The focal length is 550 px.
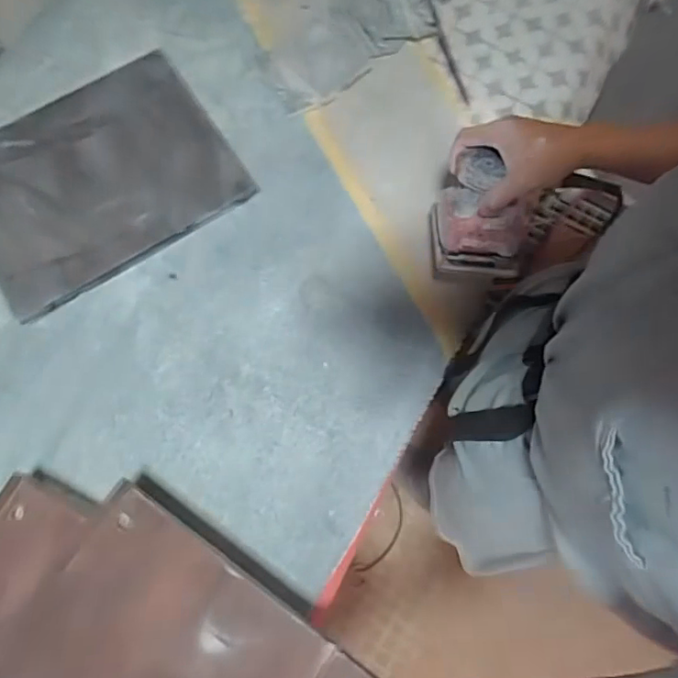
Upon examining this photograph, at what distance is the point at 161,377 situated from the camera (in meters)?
0.740

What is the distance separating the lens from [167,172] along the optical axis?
2.600 feet

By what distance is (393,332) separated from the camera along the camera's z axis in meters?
0.747

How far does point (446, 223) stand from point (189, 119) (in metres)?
0.450

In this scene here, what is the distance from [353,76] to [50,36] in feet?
1.553

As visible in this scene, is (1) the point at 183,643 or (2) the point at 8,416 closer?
(1) the point at 183,643

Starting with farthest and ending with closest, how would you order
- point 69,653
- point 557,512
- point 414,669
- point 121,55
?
point 414,669, point 121,55, point 69,653, point 557,512

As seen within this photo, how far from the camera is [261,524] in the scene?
2.227 ft

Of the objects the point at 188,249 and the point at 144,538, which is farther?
the point at 188,249

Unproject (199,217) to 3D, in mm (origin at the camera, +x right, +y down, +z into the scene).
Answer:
(-196, -170, 784)

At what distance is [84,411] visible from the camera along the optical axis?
0.724 metres

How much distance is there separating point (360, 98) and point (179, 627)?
747mm

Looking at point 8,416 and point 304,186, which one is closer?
point 8,416

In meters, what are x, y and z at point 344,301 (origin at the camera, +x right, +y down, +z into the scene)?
(0.009, -0.051, 0.758)

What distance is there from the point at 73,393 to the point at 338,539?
0.393 meters

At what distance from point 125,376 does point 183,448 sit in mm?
133

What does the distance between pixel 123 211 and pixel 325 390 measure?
1.220 ft

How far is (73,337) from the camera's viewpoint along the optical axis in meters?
0.757

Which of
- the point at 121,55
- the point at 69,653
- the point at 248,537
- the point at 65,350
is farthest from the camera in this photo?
the point at 121,55

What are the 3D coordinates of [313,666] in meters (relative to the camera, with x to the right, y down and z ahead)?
(-0.025, 0.331, 0.546)

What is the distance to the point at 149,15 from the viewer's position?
2.957ft

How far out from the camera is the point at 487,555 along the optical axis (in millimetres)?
643

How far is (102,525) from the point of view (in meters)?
0.581
